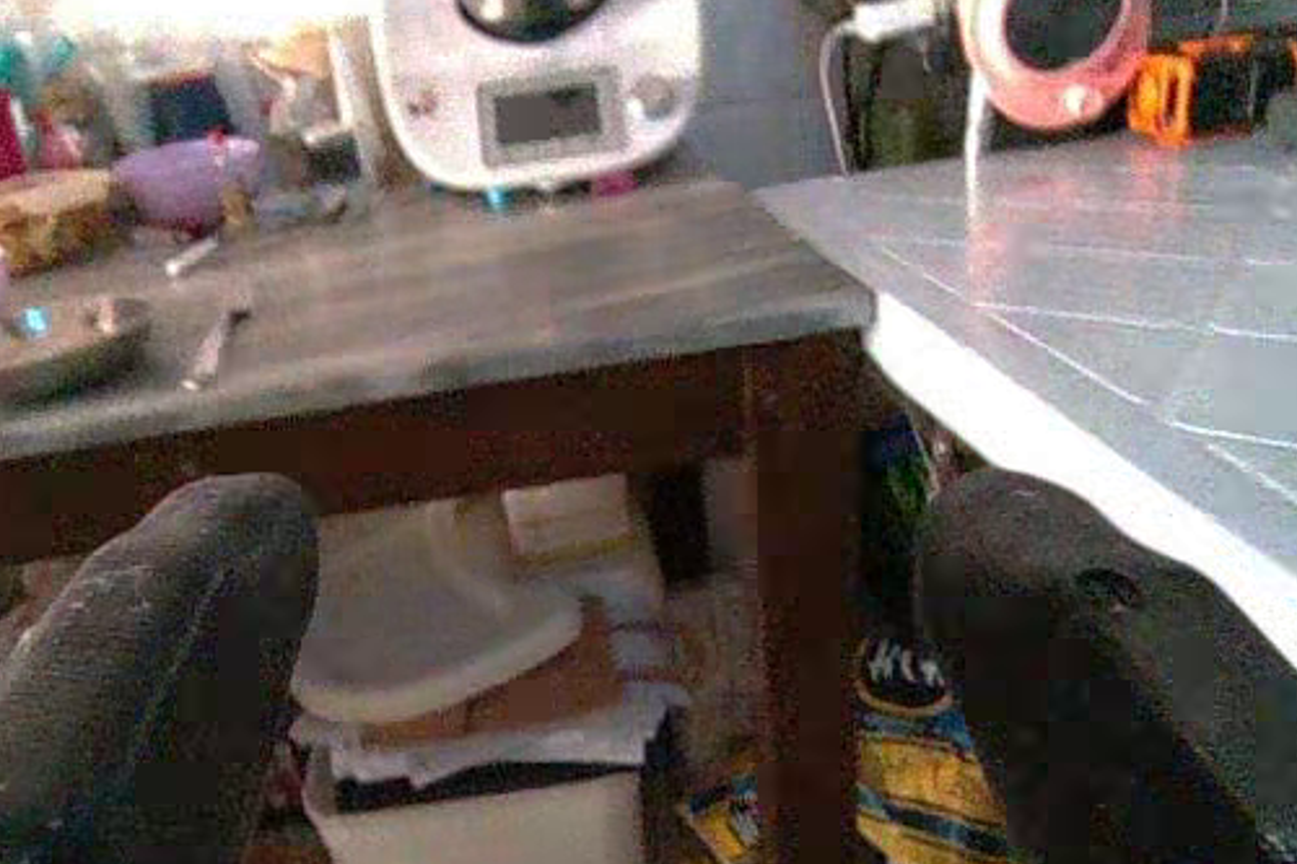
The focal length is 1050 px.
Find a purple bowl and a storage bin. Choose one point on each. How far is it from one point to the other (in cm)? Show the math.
Purple bowl: pixel (177, 180), depth ≈ 96.5 cm
Storage bin: pixel (540, 860), depth ≈ 101.4 cm
Difference across the image ≈ 72.7 cm
Depth difference = 101.4 - 96.5 = 4.9 cm
Total distance = √(difference across the image² + depth difference²) = √(72.7² + 4.9²) = 72.9 cm
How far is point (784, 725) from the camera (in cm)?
68.1
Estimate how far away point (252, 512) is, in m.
0.090
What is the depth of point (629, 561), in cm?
111.4
